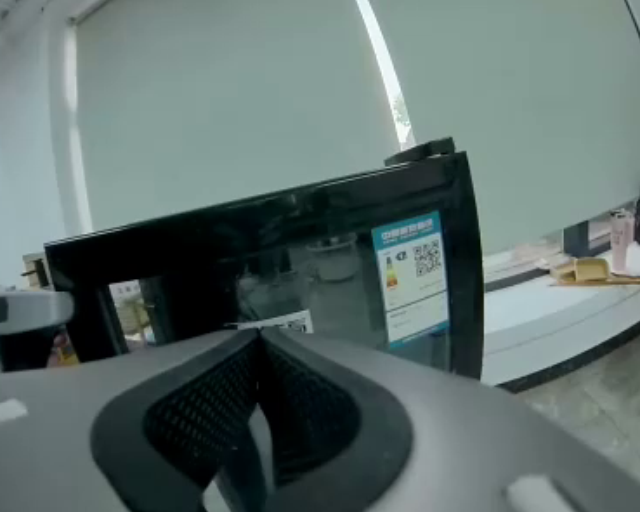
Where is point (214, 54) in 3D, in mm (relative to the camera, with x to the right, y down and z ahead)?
(-438, -879, 870)

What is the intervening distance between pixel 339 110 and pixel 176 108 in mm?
743

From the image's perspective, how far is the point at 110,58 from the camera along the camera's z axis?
34.02 inches

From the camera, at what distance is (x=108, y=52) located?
33.61 inches

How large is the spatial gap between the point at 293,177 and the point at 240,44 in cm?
64.6

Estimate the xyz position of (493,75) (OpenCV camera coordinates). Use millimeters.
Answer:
(714, -648, 813)

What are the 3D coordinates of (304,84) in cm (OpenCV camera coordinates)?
(-3.9, -67.8, 90.6)

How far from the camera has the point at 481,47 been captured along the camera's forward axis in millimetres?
782

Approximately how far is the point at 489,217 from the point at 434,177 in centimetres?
96.2

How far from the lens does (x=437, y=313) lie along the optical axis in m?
0.247

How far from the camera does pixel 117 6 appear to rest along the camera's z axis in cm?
76.3

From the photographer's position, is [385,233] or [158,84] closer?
[385,233]

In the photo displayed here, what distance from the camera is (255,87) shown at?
3.003ft

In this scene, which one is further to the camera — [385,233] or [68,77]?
[68,77]

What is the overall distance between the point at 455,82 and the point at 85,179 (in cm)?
188.3

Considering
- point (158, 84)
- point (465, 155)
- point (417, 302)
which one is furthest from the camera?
point (158, 84)

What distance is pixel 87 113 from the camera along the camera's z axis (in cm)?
95.8

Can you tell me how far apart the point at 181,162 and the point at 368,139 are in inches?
32.55

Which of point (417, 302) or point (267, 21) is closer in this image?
point (417, 302)

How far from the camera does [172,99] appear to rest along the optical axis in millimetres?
934

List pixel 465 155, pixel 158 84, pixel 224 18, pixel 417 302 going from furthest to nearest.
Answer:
pixel 158 84, pixel 224 18, pixel 417 302, pixel 465 155

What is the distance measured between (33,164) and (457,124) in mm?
2164

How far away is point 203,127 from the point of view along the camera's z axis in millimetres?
971
